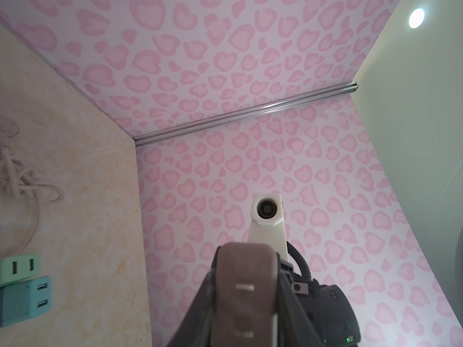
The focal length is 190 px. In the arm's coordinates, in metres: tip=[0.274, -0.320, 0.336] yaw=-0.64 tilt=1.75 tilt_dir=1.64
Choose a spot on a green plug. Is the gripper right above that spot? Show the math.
Green plug: pixel (20, 265)
Where the gripper would land: left of the picture
Gap right in the picture ≈ -0.059 m, after correcting for the viewing angle (in raw pixels, the point is right of the landing spot)
Gap up in the picture ≈ 0.139 m
Picture right, in the arm's axes = (cos(yaw), sin(yaw)) = (cos(-0.64), sin(-0.64)) = (0.802, -0.597)
Picture up, in the arm's axes = (-sin(yaw), cos(yaw)) = (0.597, 0.802)
Move = gap right × picture right + gap up × picture up = -0.059 × (0.802, -0.597) + 0.139 × (0.597, 0.802) = (0.036, 0.147) m
Target = tip + move = (0.274, -0.320) + (0.036, 0.147) = (0.310, -0.173) m
Length of the move = √(0.036² + 0.147²) = 0.151 m
Lined up (within 0.02 m)? 0.151 ≥ 0.02, so no
